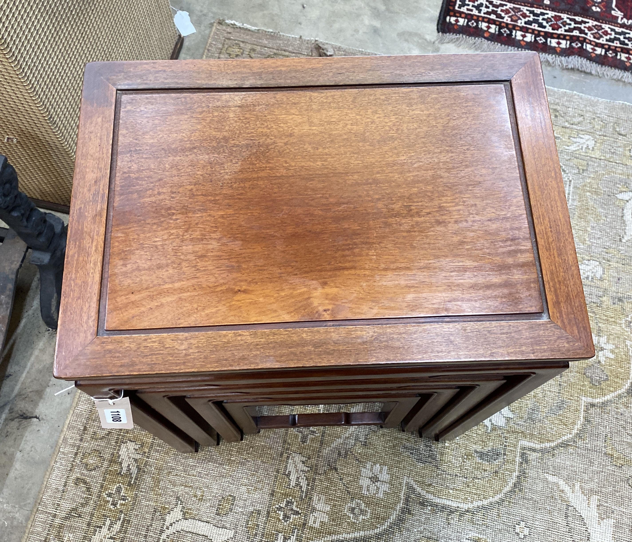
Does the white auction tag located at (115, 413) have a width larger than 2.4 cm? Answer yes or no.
yes
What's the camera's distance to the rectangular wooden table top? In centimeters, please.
Estimated at 72.8 cm.
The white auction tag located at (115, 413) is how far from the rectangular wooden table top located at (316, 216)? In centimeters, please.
Close to 28.4 cm.
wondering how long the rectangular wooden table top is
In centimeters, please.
It measures roughly 49.7 cm.
